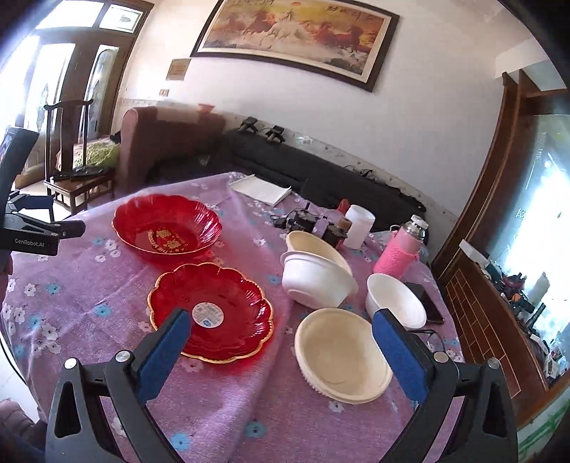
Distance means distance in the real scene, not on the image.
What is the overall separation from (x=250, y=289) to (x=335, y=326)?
5.33 inches

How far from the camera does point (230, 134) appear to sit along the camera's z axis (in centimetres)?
160.7

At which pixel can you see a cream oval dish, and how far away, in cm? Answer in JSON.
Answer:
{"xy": [313, 244], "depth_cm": 45.8}

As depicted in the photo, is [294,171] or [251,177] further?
[294,171]

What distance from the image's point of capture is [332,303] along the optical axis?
0.303 m

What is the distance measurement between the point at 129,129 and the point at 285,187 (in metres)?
1.194

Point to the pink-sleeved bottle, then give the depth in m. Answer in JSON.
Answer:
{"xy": [400, 253], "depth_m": 0.460}

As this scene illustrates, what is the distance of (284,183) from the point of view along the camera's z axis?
1.584 metres

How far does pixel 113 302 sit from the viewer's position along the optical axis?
0.217 metres

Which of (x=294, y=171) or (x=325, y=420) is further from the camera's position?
(x=294, y=171)

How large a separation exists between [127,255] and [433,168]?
200.3cm

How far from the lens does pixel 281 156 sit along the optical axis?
1.572m

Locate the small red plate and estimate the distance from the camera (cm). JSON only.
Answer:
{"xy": [211, 311], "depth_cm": 28.1}

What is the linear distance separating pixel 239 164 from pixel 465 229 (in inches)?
73.48

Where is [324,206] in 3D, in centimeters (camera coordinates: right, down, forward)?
(31.0, -28.4, 152.8)

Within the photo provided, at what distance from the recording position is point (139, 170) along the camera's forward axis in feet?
3.906

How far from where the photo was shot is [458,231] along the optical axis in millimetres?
1291

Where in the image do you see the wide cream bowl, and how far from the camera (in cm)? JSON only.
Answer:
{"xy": [341, 360], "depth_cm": 28.0}

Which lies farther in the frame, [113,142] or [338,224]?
[113,142]

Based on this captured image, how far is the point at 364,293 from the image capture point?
1.456 feet

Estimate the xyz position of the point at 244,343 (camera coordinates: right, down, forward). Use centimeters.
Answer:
(-4.6, 12.0, 25.0)
